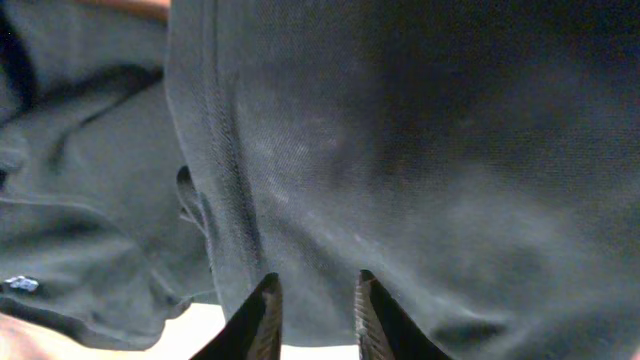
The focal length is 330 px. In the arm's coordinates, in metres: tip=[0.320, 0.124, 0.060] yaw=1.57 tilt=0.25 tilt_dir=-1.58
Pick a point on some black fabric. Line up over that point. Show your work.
Black fabric: at (410, 130)
Going straight down, the gripper lands at: (347, 207)
Gap right in the picture ~ 0.023 m
Gap up in the picture ~ 0.034 m
Picture right, in the arm's axes = (cos(yaw), sin(yaw)) = (cos(1.57), sin(1.57)) = (0.001, 1.000)
Picture up, in the arm's axes = (-sin(yaw), cos(yaw)) = (-1.000, 0.001)
Move = gap right * picture right + gap up * picture up = 0.023 * (0.001, 1.000) + 0.034 * (-1.000, 0.001) = (-0.034, 0.023) m
New position = tip + move = (0.320, 0.124) + (-0.034, 0.023) = (0.286, 0.147) m
Distance to move = sqrt((-0.034)**2 + 0.023**2) = 0.041 m
Already lined up (within 0.02 m)? 0.041 >= 0.02, so no
